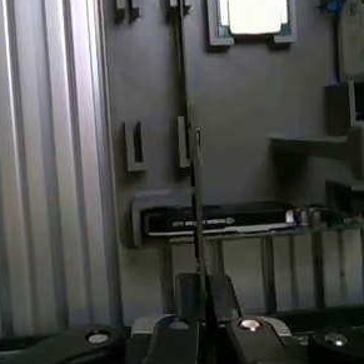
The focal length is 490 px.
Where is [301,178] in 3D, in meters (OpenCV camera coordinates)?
(0.089, -0.003, 0.375)

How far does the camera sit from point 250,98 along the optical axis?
14.30 inches

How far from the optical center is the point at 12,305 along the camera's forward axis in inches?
14.33

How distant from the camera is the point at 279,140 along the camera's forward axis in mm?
353

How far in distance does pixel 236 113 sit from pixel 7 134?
0.544 ft

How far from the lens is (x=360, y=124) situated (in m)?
0.238

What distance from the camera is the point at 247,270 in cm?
39.0

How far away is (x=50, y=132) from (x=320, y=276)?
9.36 inches

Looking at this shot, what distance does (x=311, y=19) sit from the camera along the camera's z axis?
0.364 metres

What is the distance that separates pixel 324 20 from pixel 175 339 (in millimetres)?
322

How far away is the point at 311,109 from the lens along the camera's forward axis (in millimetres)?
371

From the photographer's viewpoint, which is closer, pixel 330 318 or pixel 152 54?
pixel 152 54

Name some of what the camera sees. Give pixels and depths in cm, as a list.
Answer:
- grey holder [142,59]: 34.8 cm

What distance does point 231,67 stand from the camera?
359 millimetres

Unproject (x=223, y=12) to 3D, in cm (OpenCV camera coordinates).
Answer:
(2.9, -12.0, 34.1)

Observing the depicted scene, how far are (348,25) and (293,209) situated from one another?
142 mm

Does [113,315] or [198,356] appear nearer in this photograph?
[198,356]

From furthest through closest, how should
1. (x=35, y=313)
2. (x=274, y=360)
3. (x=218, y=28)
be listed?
1. (x=35, y=313)
2. (x=218, y=28)
3. (x=274, y=360)
